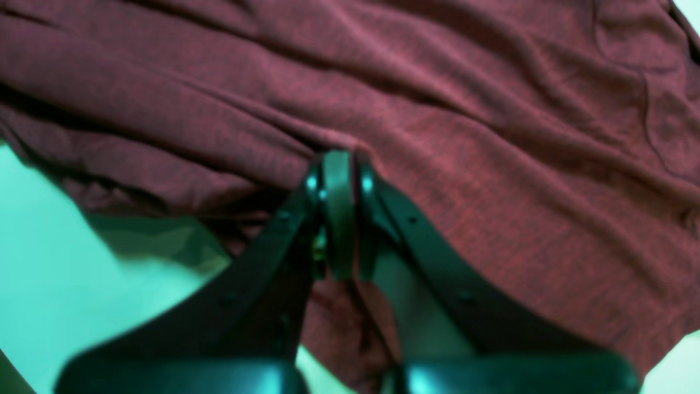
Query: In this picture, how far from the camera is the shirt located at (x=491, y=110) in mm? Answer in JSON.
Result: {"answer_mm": 180}
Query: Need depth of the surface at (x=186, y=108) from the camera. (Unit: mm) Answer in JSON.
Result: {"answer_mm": 142}
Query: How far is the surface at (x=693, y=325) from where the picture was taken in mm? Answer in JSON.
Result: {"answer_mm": 171}
